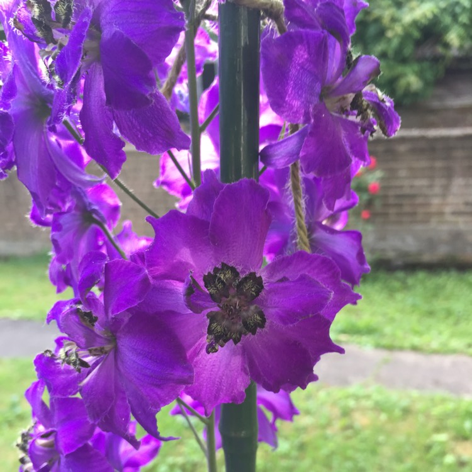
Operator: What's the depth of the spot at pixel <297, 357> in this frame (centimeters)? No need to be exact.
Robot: 22 centimeters
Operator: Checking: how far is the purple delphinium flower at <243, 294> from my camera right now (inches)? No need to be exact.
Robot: 8 inches
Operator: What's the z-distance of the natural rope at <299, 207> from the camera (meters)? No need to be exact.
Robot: 0.25 meters
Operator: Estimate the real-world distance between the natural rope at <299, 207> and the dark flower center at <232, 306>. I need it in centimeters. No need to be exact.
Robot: 5 centimeters
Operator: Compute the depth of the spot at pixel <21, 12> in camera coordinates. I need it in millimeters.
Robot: 224 millimeters
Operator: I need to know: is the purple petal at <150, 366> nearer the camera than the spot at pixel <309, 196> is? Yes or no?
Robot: yes
